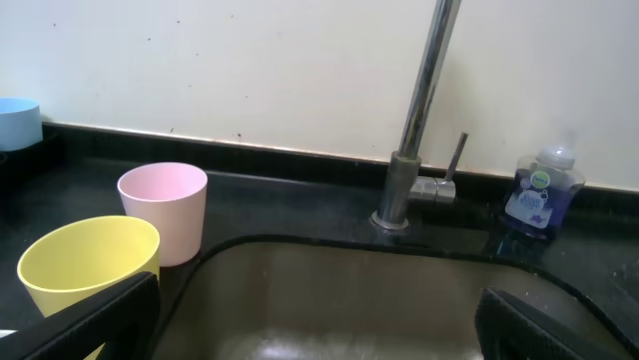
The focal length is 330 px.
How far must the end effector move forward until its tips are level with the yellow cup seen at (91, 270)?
0.093 m forward.
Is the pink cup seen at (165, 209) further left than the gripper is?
Yep.
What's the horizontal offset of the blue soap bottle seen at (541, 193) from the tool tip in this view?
Roughly 0.278 m to the right.
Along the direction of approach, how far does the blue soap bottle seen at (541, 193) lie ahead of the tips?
Something like 0.304 m.
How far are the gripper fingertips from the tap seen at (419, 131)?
The fingertips are 0.342 m from the tap seen at (419, 131).
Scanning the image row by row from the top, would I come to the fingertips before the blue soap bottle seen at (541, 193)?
Nope.
